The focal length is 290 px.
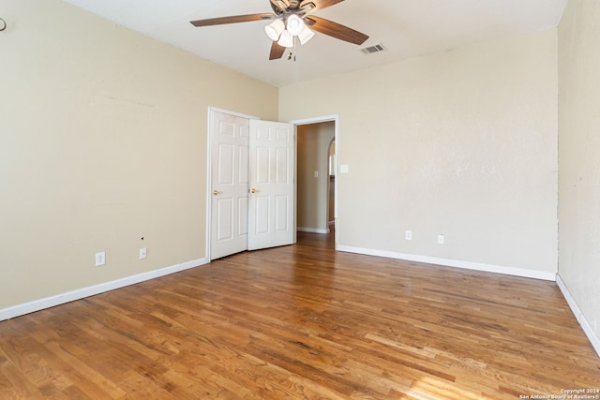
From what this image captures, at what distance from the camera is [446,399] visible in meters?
1.42

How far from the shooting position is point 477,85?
3.52 m

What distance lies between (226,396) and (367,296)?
1624mm

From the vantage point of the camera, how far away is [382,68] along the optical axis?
4137 millimetres

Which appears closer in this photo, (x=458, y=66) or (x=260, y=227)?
(x=458, y=66)

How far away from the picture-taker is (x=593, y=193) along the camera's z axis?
1.98 m

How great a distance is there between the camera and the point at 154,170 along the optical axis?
3330 mm

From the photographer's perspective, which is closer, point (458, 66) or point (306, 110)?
point (458, 66)

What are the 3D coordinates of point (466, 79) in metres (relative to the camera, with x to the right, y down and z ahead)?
(2.04, -1.48, 3.58)

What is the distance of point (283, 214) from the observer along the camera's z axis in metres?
4.96

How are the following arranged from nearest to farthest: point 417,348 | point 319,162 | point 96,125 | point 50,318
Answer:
point 417,348 → point 50,318 → point 96,125 → point 319,162

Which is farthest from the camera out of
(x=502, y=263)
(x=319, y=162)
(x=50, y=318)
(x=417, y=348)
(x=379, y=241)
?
(x=319, y=162)

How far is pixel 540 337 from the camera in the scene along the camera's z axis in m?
2.00

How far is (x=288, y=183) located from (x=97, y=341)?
11.4 feet

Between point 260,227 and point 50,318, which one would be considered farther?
point 260,227

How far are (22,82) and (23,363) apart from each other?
212 centimetres

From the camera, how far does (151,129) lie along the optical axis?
329cm

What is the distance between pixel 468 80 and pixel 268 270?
11.1ft

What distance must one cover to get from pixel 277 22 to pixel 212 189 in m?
2.35

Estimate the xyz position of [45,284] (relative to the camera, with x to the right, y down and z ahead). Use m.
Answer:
(-2.20, 0.73, 2.53)

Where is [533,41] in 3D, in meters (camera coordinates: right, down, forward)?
(2.56, -1.73, 3.20)

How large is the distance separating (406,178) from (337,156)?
3.60 ft

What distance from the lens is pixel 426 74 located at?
3.84m
